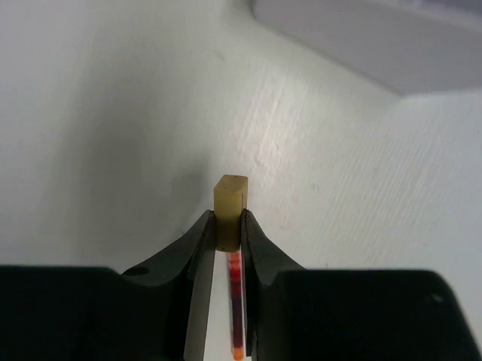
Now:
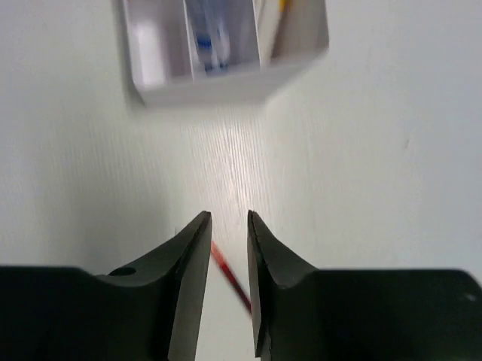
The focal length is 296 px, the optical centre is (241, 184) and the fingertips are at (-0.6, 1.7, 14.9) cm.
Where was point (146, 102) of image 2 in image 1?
[255, 9]
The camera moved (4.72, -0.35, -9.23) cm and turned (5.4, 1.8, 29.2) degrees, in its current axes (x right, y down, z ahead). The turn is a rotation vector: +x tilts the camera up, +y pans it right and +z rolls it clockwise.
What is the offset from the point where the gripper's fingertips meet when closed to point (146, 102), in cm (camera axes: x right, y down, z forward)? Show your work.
Match in image 1: (255, 9)
Lens distortion: small
With the camera's turn undone = (255, 9) rotated by (-5.4, -1.8, -29.2) degrees = (169, 60)
Disparity in y = 60 − 102 = -42 px
Pixels from centre = 60 − 184 = -124 px
Depth = (focal length × move down − pixels from centre × move ahead) ÷ disparity = (296 × (-0.35) − (-124) × (-9.23)) ÷ (-42) = (-103.6 − 1144.52) ÷ (-42) = -1248.12 ÷ (-42) = 29.7 cm
Right of the camera = (x − centre x) × depth ÷ focal length = (146 − 241) × 29.7 ÷ 296 = -9.5 cm
Down from the camera = (y − centre y) × depth ÷ focal length = (102 − 184) × 29.7 ÷ 296 = -8.2 cm
Offset = (right, down, depth) − fingertips = (-9.5, -8.2, 29.7) − (-0.6, 1.7, 14.9) = (-8.9, -9.9, 14.8) cm
Is that point where the fingertips would close? no
